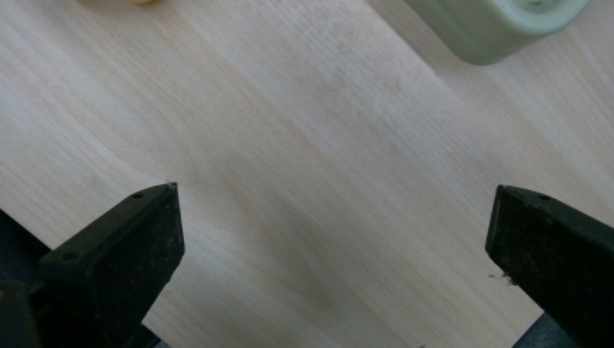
**Question:** Report the depth value at the point at <288, 237>.
**Answer:** Approx. 0.142 m.

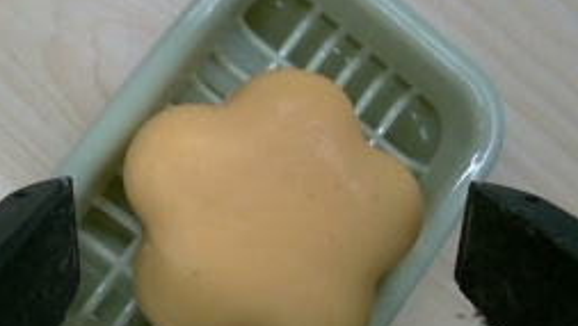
**Question:** Report the depth value at the orange flower-shaped soap located at <273, 215>.
**Answer:** Approx. 0.104 m.

